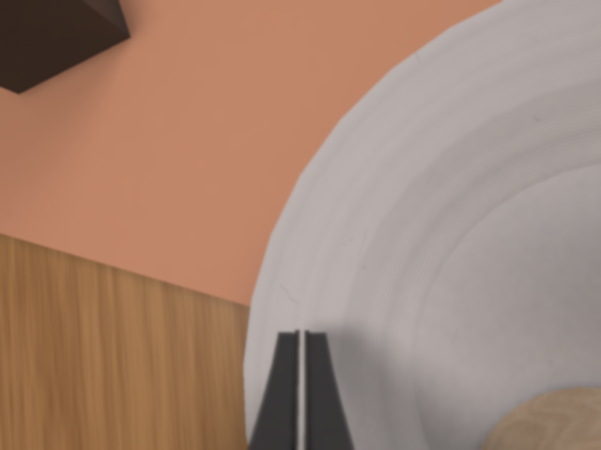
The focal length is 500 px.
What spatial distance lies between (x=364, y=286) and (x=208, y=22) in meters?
0.103

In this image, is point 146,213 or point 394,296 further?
point 146,213

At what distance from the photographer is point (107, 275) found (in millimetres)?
173

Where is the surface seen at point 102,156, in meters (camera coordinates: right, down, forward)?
(-0.069, -0.024, 0.175)

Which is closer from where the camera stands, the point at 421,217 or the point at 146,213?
the point at 421,217

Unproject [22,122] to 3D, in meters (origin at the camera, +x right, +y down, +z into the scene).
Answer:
(-0.102, -0.038, 0.184)

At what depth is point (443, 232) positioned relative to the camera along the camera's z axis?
14.1cm

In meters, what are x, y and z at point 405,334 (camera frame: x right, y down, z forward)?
(0.030, 0.031, 0.142)

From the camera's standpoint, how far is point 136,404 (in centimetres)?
16.8

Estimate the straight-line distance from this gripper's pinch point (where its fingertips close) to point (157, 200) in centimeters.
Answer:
7.8

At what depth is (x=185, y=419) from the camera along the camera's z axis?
0.163 metres

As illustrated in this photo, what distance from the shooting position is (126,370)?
0.169 metres

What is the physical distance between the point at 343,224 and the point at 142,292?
7.7 cm

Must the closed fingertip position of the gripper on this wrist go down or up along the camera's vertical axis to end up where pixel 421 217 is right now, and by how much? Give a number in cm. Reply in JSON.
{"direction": "up", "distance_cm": 3.1}

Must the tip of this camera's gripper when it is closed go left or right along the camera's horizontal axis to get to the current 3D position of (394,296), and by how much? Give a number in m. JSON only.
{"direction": "right", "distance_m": 0.026}

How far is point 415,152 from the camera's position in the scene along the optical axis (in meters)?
0.135

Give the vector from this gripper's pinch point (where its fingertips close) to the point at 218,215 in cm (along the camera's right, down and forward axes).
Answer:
(-2.7, -3.2, 4.2)

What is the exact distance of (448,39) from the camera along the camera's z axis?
0.416 feet

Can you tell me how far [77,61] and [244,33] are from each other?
6.2 cm

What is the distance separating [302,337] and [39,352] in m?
0.103

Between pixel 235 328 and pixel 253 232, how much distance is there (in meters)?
0.032

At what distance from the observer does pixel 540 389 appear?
0.441 feet

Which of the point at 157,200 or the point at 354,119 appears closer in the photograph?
the point at 354,119

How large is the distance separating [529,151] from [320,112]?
0.203 feet

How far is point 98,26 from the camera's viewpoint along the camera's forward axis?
16.3 cm
